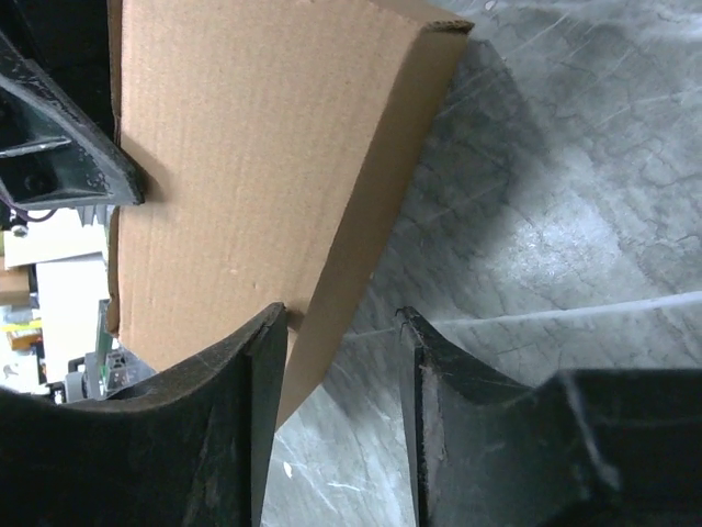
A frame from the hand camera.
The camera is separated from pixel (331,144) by 123 mm.
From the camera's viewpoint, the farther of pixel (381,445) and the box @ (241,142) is pixel (381,445).
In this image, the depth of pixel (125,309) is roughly 199 mm.
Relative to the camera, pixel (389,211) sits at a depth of 165 mm.
